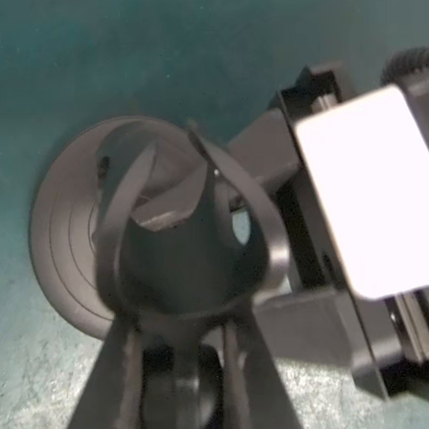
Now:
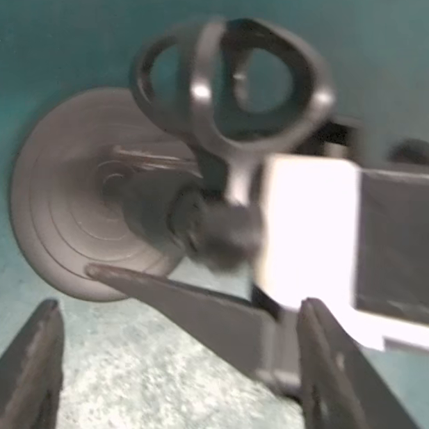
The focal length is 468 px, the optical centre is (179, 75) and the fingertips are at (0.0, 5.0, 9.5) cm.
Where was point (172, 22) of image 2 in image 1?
[166, 10]
